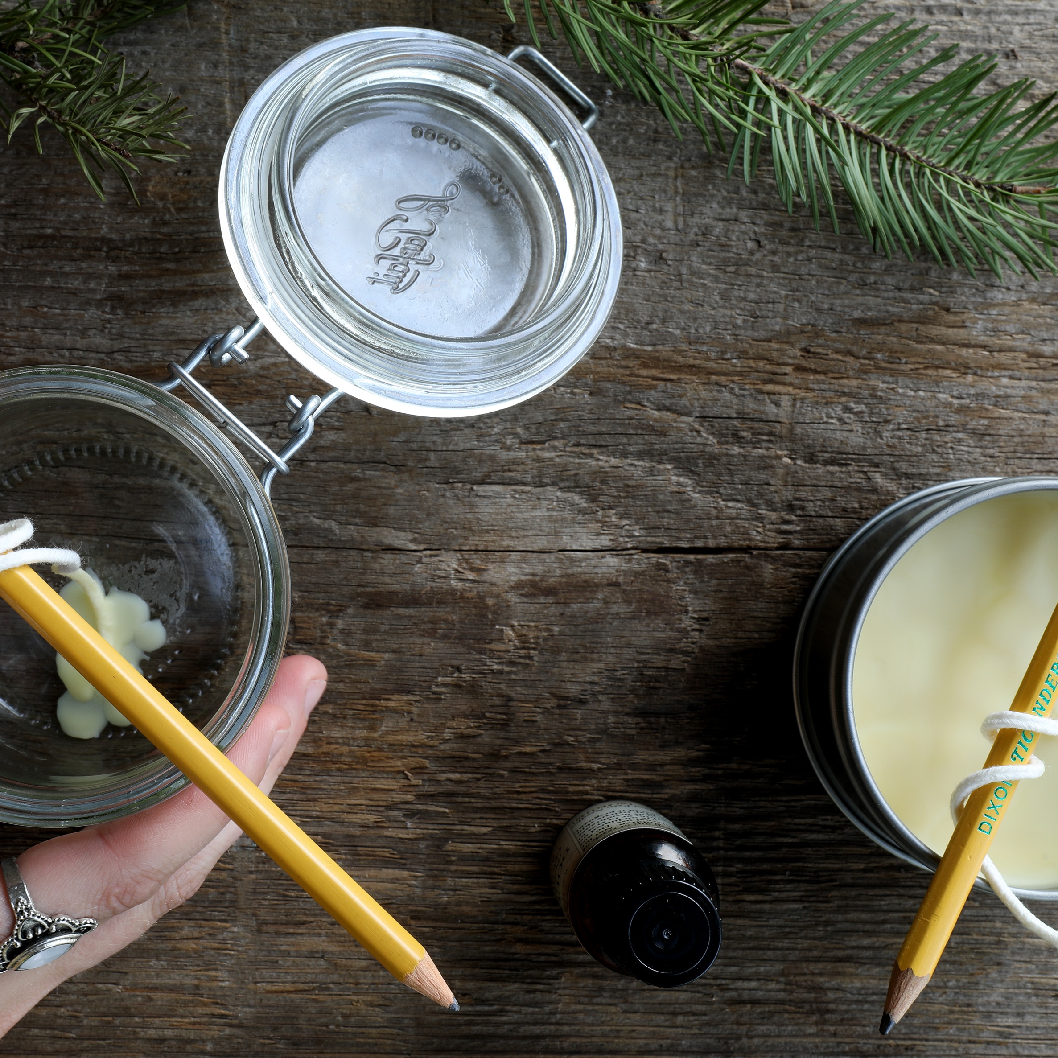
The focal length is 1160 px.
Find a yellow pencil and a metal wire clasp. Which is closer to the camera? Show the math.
Yellow pencil: at (123, 685), depth ≈ 18.7 cm
Metal wire clasp: at (232, 422), depth ≈ 22.4 cm
Depths: 18.7 < 22.4
Answer: yellow pencil
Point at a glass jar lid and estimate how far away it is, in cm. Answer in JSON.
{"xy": [419, 220], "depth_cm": 23.6}
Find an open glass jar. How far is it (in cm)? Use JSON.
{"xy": [160, 491], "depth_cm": 23.4}
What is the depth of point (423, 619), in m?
0.247
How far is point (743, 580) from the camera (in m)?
0.250
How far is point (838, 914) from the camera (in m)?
0.256
